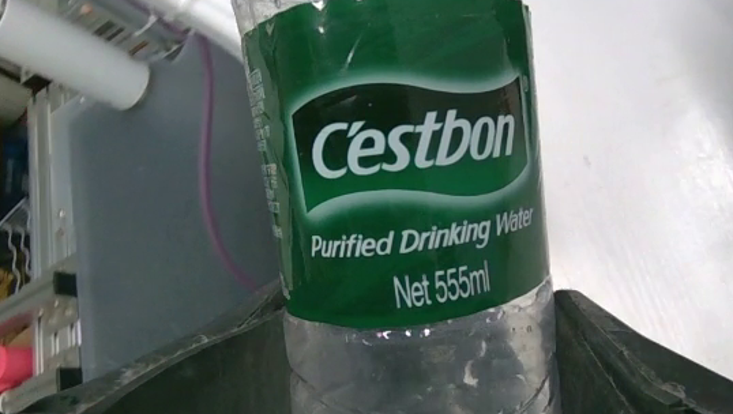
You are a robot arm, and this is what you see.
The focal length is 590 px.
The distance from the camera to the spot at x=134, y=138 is 0.803 meters.
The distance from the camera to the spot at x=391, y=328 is 0.102 meters.
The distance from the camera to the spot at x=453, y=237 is 0.101 meters.
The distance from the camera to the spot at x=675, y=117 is 0.438 meters.
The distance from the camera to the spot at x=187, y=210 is 0.712 meters.
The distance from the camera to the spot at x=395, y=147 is 0.099 meters.
